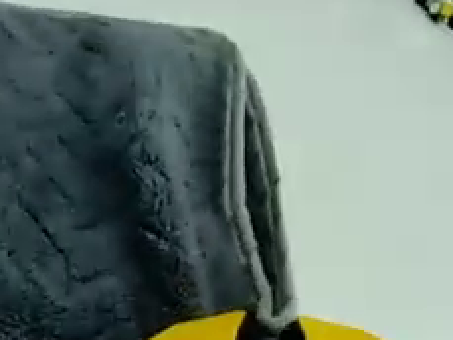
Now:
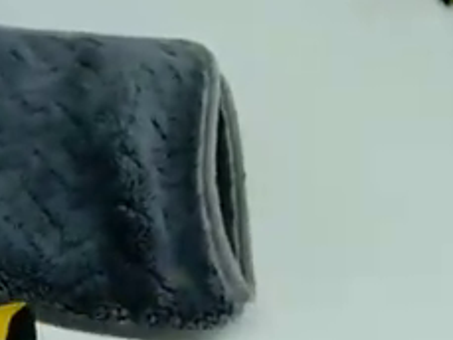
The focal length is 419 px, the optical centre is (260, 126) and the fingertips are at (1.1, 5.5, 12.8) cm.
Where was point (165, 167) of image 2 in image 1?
[190, 180]
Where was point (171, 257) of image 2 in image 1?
[211, 303]
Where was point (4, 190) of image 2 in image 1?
out of view
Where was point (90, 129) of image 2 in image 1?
[101, 128]
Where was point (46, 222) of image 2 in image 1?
[47, 247]
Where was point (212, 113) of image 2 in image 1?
[238, 116]
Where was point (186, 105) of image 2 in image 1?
[210, 105]
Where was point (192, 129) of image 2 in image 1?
[217, 136]
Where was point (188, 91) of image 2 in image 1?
[211, 87]
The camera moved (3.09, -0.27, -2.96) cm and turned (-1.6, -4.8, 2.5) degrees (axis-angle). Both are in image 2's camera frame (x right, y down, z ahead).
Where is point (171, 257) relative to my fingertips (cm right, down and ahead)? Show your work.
Same point in image 1: (211, 303)
Lens distortion: noticeable, but triangulation still works here
Corrected for the turn = (211, 303) rotated by (1.6, 4.8, -2.5) degrees = (254, 290)
Disparity in x = 254 - 171 = 83 px
Pixels from centre = 254 - 260 = -6 px
Depth = (focal length * move right - pixels from centre * move ahead) / disparity = (419 * 3.09 - (-6) * (-2.96)) / 83 = (1294.71 - 17.76) / 83 = 1276.95 / 83 = 15.4 cm
Right of the camera ≈ -3.5 cm
Down from the camera ≈ 5.1 cm
From the fingertips = (right, down, depth) - fingertips = (-3.5, 5.1, 15.4) - (1.1, 5.5, 12.8) = (-4.6, -0.4, 2.6) cm
Between the fingers? no
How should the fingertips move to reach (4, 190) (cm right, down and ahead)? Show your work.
Same point in image 1: out of view, so can't triangulate
Depth by eye ≈ 14.7 cm
Right of the camera ≈ -10.5 cm
Down from the camera ≈ 2.6 cm
From the fingertips = (right, down, depth) - fingertips = (-10.5, 2.6, 14.7) - (1.1, 5.5, 12.8) = (-11.6, -2.9, 1.9) cm
Between the fingers? no
